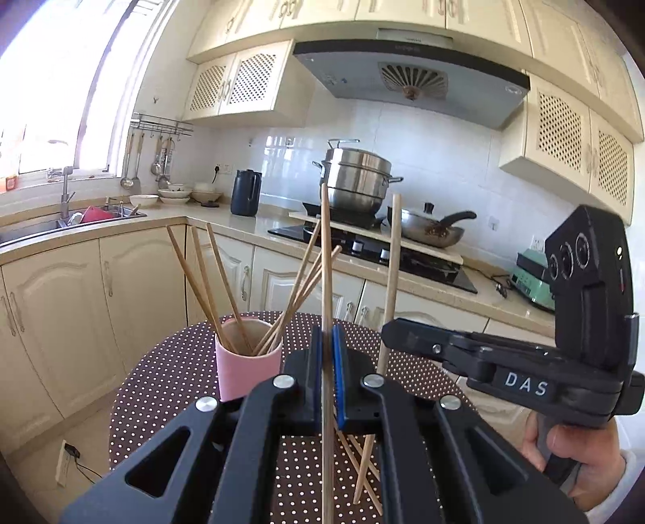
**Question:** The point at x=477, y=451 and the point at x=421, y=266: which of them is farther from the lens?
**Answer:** The point at x=421, y=266.

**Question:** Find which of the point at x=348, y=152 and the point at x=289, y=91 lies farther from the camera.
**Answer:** The point at x=289, y=91.

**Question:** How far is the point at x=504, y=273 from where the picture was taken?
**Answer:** 103.6 cm.

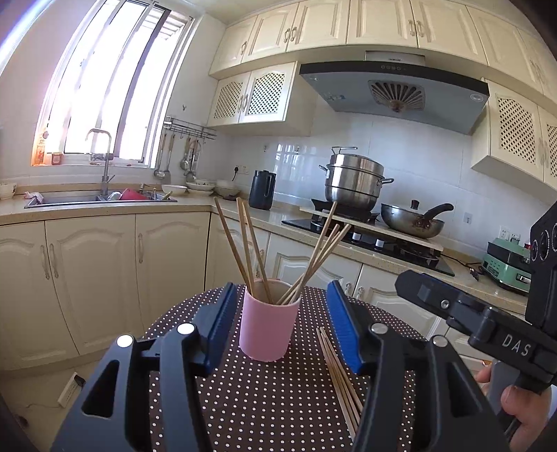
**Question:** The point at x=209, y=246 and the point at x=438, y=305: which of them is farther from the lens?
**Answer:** The point at x=209, y=246.

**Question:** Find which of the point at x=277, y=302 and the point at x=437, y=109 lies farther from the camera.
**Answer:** The point at x=437, y=109.

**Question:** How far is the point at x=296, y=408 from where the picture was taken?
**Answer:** 20.2 cm.

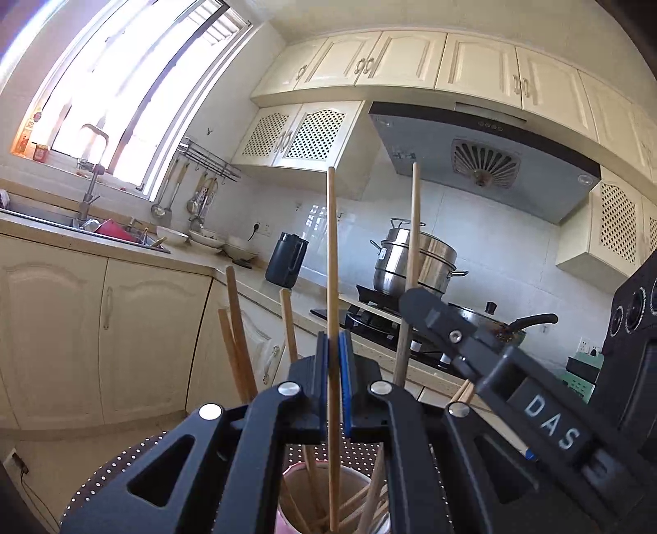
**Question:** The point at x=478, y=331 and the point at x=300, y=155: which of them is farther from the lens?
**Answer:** The point at x=300, y=155.

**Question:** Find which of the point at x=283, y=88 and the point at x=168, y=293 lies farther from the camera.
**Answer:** The point at x=283, y=88.

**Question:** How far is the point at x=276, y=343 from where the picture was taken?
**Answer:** 74.3 cm.

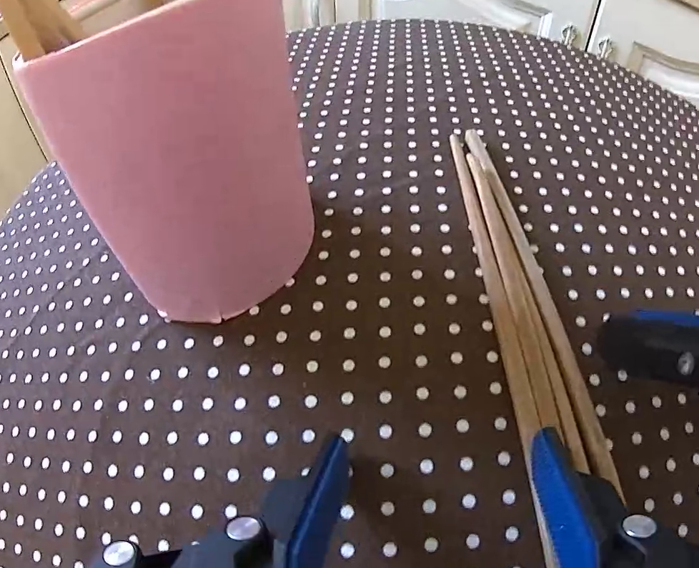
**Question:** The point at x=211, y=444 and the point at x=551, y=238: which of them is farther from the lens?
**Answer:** The point at x=551, y=238.

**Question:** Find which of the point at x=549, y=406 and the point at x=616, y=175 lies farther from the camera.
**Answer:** The point at x=616, y=175.

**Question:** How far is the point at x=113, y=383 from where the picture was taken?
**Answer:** 15.0 cm.

